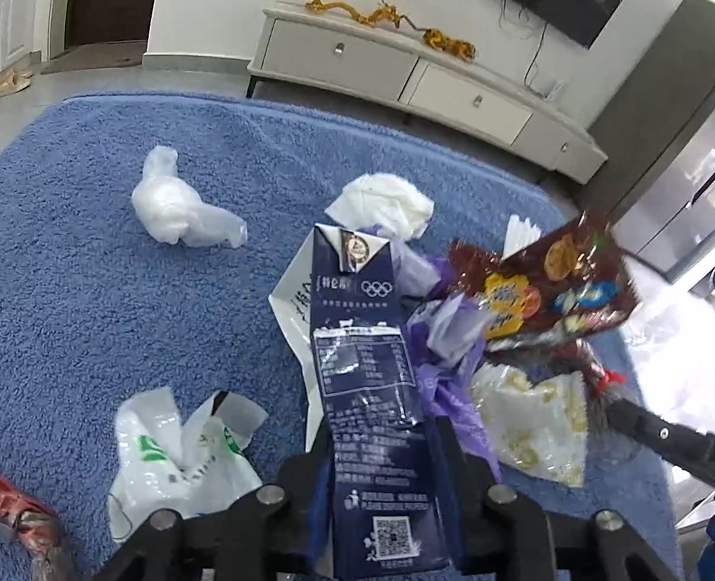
The camera is separated from the spot at (527, 156) by 5.4 feet.
Straight-line distance, the spot at (527, 156) to the spot at (234, 542): 6.4 feet.
From the camera's viewpoint, the closer of the spot at (234, 542) and the spot at (631, 121) is the spot at (234, 542).
The spot at (649, 124) has a depth from the camera of 4.3 feet.
The distance between the lens and the spot at (112, 548) is 0.3 feet.
